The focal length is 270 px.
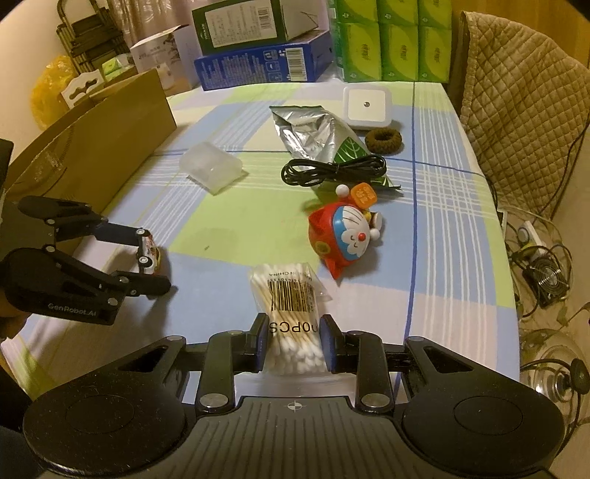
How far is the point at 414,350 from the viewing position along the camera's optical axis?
80mm

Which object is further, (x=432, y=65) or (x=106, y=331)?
(x=432, y=65)

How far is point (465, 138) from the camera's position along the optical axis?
0.314 meters

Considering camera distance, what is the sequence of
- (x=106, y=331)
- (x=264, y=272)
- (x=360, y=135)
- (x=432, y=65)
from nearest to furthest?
1. (x=264, y=272)
2. (x=106, y=331)
3. (x=360, y=135)
4. (x=432, y=65)

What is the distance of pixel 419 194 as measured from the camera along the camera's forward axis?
25.6 centimetres

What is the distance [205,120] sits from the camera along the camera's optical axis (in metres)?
0.442

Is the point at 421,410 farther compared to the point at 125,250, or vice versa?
the point at 125,250

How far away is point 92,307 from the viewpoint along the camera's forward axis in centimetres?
13.8

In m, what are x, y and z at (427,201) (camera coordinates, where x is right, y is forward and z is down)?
(0.133, 0.249, -0.053)

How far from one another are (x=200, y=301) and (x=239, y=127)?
0.997ft

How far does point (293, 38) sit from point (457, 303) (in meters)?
0.589

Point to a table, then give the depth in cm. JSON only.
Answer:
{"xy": [460, 206], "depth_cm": 23.9}

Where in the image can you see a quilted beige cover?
(523, 110)

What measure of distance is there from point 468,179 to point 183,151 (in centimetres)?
39.8

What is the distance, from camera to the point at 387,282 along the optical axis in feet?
0.664

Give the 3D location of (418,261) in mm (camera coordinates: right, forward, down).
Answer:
(102, 210, 5)

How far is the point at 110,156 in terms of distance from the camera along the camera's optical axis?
31.3cm

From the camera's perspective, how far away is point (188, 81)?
574mm

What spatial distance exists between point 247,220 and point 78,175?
0.245 meters
